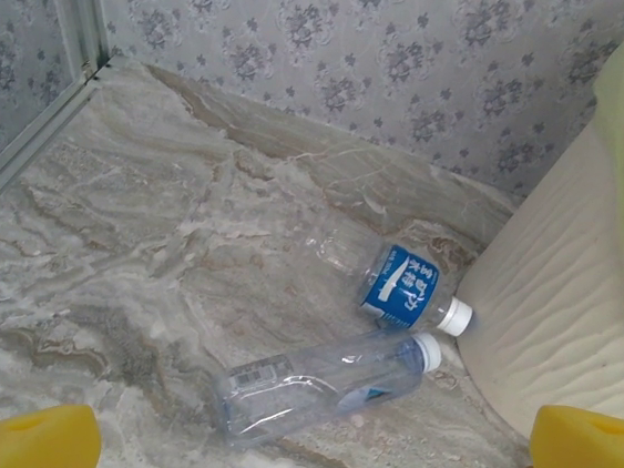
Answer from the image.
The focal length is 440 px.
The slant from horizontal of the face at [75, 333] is 0°.
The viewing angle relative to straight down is 40°.
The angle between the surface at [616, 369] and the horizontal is 80°.
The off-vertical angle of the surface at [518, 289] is 4°.
